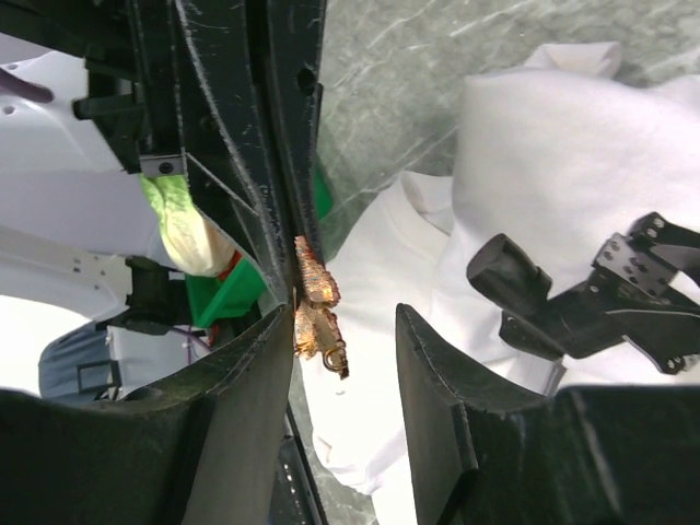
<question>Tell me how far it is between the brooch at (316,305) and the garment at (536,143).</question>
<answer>Close to 4.4 inches.</answer>
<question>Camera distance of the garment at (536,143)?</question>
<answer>Its depth is about 6.9 inches.</answer>
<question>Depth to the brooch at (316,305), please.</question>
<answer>Close to 5.6 inches.</answer>
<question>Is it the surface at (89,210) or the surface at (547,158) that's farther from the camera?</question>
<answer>The surface at (89,210), I'd say.</answer>
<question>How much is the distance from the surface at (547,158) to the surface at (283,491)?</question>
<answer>~17.3 inches</answer>
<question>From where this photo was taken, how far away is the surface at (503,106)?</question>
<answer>The surface at (503,106) sits about 6.9 inches away.</answer>
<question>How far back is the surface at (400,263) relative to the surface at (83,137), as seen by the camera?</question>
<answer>Roughly 4.1 inches.</answer>
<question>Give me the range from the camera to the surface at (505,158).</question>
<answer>Somewhere near 7.4 inches.</answer>
